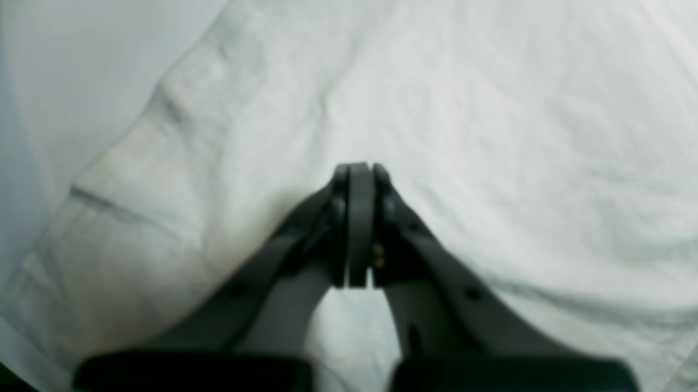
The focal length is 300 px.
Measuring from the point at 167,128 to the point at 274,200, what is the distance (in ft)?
0.215

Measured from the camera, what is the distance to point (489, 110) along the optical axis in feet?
0.532

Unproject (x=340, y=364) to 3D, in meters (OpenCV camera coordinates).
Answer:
(-0.008, 0.098, 0.174)

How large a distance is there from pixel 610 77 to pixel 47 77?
29.9 cm

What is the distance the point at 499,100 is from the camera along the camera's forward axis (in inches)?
6.37

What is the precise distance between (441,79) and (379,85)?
0.033m

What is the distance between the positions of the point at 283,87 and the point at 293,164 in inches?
1.58

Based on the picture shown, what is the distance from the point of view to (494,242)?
0.564 feet

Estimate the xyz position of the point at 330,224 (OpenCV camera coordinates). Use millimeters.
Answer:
(-8, 8, 93)

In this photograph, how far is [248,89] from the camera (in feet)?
0.500

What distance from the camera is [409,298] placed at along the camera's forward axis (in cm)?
8.2

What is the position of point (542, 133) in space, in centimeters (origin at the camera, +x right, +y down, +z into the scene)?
(10.6, -3.7, 16.7)

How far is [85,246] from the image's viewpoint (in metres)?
0.155

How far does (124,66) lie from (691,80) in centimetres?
31.1

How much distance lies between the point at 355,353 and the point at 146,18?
0.692 feet

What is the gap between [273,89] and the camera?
0.503 feet

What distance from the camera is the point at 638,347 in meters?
0.184

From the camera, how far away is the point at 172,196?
156 mm
